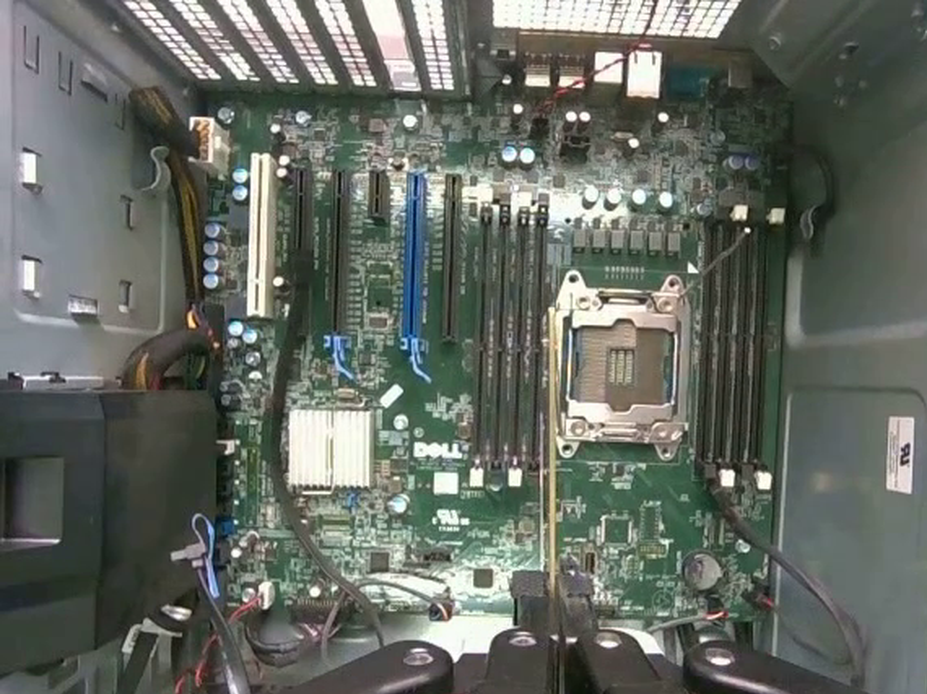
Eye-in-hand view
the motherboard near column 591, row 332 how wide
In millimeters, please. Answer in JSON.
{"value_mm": 306}
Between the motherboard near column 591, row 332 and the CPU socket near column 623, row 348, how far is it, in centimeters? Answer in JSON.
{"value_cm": 2.0}
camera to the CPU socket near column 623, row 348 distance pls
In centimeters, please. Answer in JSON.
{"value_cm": 35.5}
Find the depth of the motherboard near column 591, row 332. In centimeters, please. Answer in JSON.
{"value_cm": 35.4}
